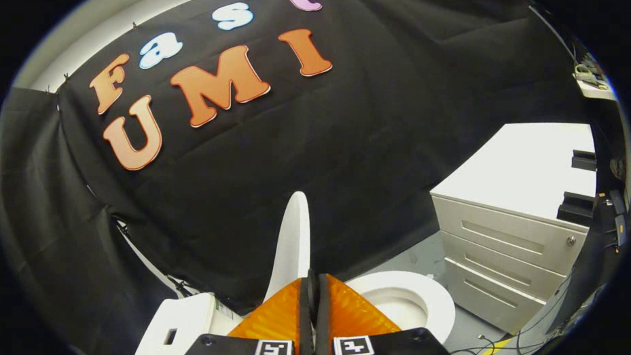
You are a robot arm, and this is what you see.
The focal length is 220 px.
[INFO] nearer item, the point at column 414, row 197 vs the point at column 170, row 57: point at column 170, row 57
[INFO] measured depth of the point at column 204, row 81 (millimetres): 820
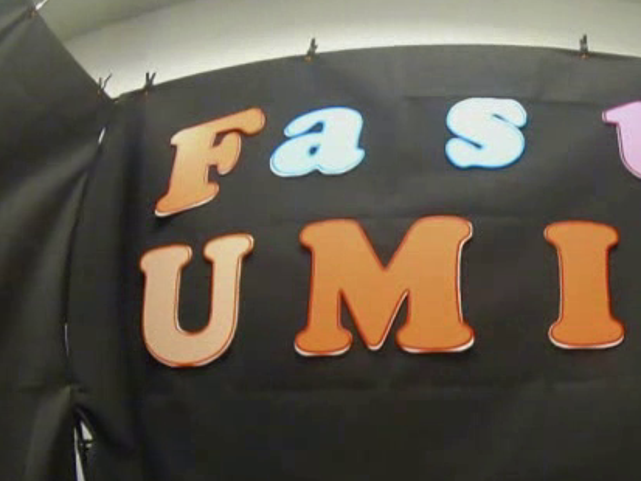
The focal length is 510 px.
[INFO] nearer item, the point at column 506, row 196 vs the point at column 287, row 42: point at column 506, row 196
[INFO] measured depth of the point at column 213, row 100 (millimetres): 1583
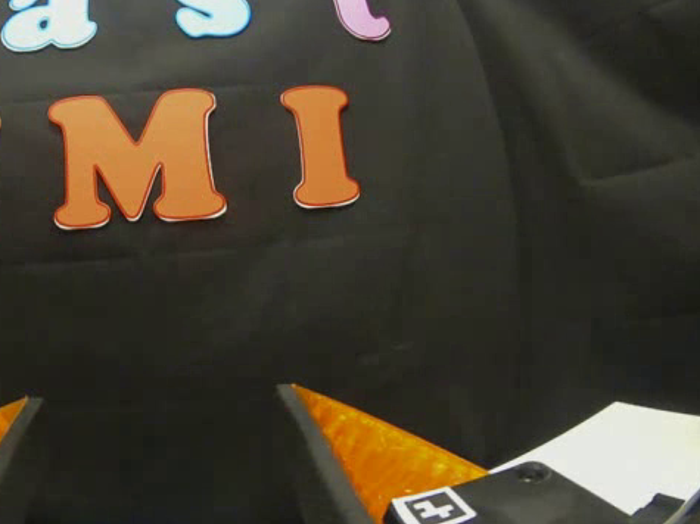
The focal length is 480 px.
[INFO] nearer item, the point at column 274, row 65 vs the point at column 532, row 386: point at column 274, row 65
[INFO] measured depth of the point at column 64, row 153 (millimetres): 900
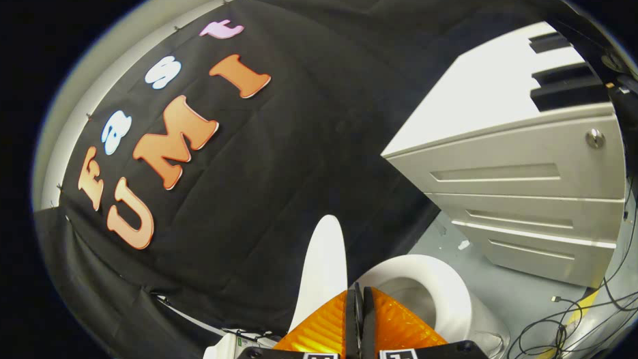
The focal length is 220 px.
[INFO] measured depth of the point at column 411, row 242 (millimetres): 1114
